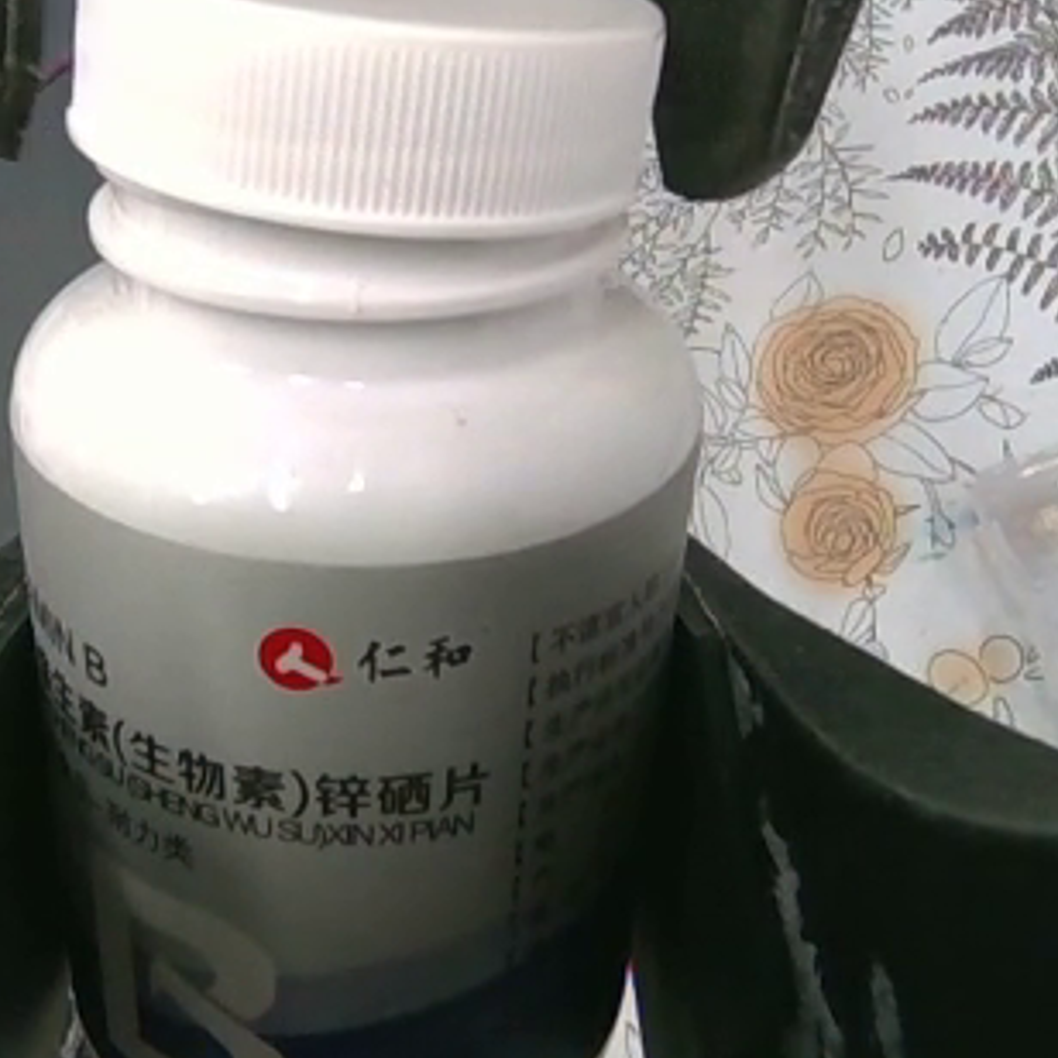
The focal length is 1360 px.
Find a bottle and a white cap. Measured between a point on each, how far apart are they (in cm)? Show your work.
Bottle: pixel (358, 427), depth: about 8.0 cm
White cap: pixel (314, 77), depth: about 7.4 cm
Difference across the image: about 2.0 cm
Depth difference = 8.0 - 7.4 = 0.6 cm
Total distance = sqrt(difference across the image^2 + depth difference^2) = sqrt(2.0^2 + 0.6^2) = 2.1 cm
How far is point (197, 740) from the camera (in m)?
0.087
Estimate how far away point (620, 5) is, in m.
0.086
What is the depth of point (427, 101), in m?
0.074
